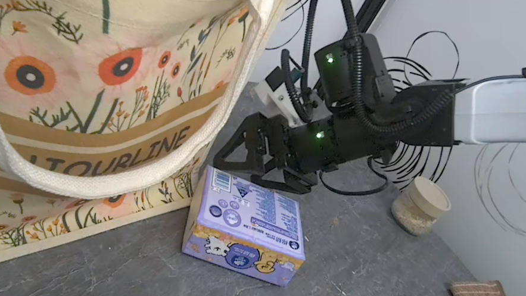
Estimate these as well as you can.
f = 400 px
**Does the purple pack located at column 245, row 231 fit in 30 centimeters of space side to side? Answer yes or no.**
Yes

